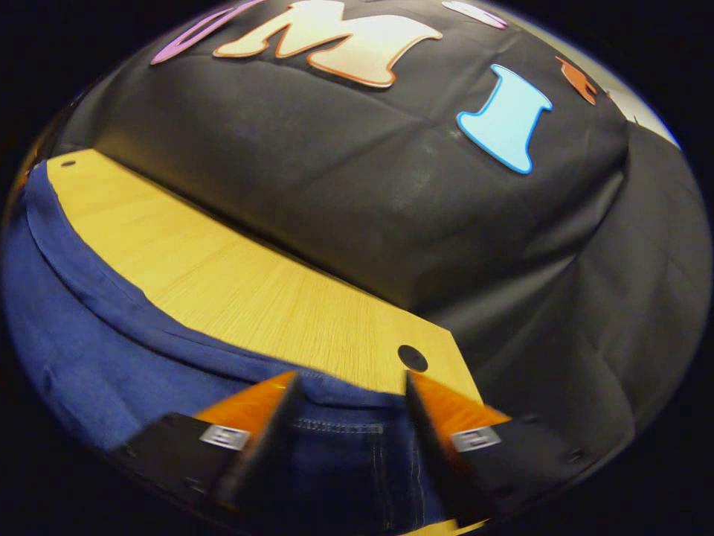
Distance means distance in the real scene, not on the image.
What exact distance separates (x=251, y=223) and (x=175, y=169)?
174mm

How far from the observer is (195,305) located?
176 mm

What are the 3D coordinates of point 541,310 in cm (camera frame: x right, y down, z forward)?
(46.5, 11.7, 45.8)

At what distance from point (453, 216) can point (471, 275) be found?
14.5 cm

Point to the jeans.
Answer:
[336,428]

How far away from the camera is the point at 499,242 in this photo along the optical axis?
14.13 inches

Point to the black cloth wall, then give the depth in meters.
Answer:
(366,186), 0.296 meters

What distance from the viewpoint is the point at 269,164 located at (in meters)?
0.276

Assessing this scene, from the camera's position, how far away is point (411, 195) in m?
0.302

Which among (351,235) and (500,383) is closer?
(351,235)

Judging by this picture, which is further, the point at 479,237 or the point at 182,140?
the point at 479,237

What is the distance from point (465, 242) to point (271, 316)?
1.006 ft

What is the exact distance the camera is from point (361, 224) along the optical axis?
323 millimetres

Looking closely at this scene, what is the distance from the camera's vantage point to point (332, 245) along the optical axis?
340 millimetres

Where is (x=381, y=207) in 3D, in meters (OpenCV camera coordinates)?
(0.033, -0.093, 0.310)

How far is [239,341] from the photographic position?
0.173 m

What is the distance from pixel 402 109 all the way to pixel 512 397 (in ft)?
2.454

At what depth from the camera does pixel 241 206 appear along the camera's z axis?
0.999ft
